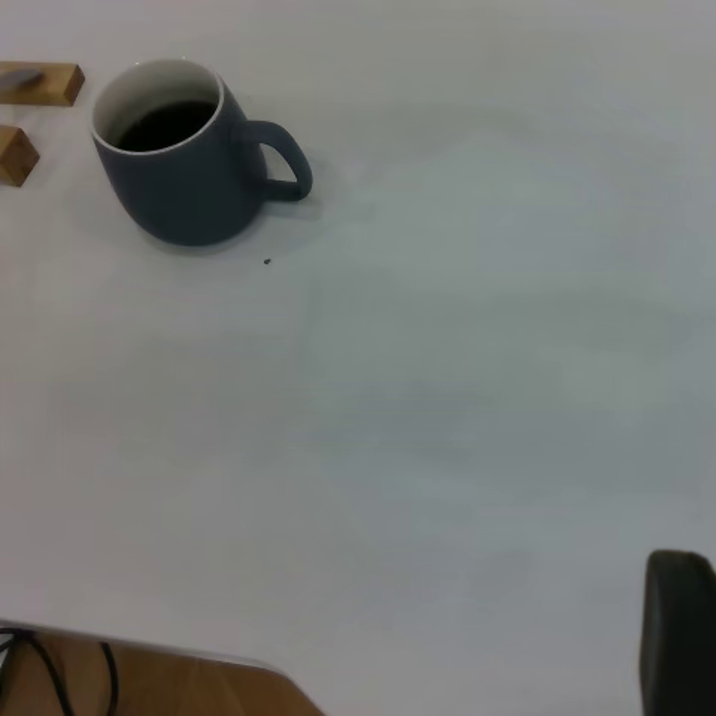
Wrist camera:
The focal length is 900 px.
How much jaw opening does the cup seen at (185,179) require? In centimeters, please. 9.4 cm
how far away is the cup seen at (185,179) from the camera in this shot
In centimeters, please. 55.0 cm
